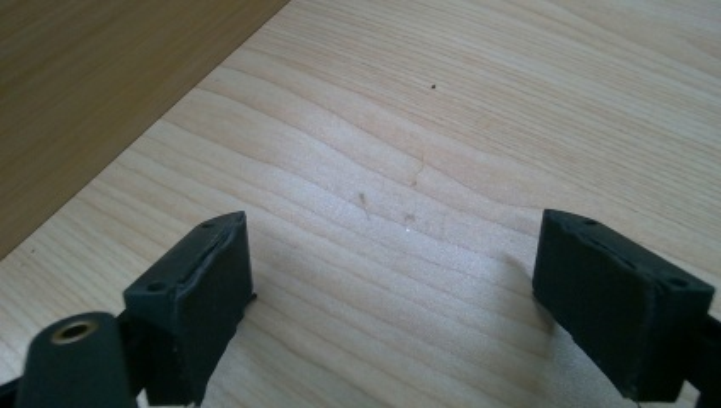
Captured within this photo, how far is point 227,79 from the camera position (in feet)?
0.46

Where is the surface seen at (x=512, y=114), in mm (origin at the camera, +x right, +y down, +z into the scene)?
(55, -33, 132)

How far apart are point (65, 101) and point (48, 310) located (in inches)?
2.24

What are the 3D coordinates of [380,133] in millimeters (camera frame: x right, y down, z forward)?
(7, -25, 128)

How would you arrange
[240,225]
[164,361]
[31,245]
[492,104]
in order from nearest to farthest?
[164,361], [240,225], [31,245], [492,104]

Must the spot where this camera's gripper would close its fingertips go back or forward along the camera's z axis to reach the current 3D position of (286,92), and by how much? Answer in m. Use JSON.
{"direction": "forward", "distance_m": 0.025}

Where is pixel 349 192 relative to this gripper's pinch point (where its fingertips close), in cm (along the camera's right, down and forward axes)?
(-1.2, -1.2, 0.4)

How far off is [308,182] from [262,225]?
0.065 feet

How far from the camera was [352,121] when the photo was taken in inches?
5.13

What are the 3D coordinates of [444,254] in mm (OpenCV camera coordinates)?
(25, 14, 106)

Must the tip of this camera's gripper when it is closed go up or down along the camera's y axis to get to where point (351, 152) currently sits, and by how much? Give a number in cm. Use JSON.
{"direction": "up", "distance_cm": 2.6}

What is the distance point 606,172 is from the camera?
0.396 feet

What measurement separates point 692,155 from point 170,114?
0.595 ft

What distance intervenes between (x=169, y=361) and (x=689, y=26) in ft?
0.73

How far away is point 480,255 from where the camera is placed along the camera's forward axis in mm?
106

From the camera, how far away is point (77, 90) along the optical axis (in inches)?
4.04

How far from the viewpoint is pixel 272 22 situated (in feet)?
0.52

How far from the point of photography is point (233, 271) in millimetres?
78

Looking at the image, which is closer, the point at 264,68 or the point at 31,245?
the point at 31,245

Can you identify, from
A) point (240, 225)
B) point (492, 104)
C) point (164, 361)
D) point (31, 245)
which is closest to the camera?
point (164, 361)

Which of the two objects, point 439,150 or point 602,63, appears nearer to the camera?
point 439,150

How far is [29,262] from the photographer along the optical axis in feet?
0.34

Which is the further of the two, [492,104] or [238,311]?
[492,104]

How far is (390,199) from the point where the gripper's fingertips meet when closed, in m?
0.01

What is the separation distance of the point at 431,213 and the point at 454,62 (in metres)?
0.07

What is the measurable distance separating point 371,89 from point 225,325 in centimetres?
9.8

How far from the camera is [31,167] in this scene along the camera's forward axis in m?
0.10
